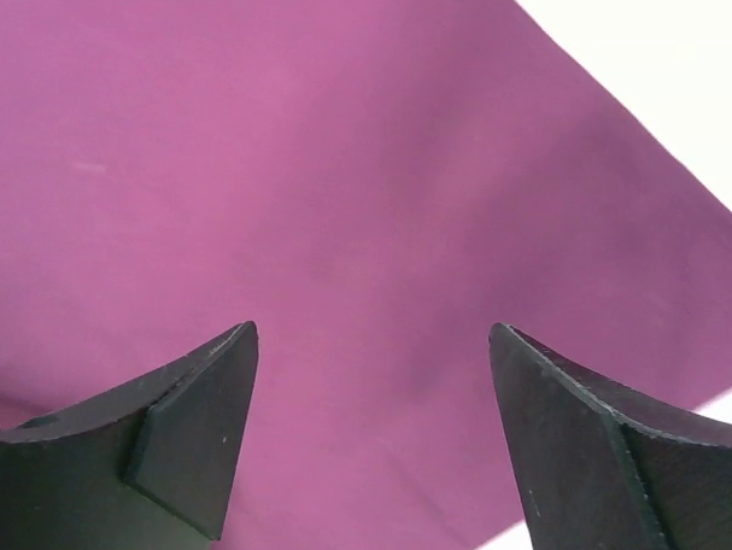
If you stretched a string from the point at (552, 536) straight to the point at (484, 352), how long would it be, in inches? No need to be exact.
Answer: ~5 in
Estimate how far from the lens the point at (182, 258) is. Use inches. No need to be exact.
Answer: ~11 in
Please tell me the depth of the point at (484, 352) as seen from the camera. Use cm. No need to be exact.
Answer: ~23 cm
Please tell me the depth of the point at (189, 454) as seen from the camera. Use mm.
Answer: ~96 mm
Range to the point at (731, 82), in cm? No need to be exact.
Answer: ~17 cm
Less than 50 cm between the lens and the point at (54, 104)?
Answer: Yes
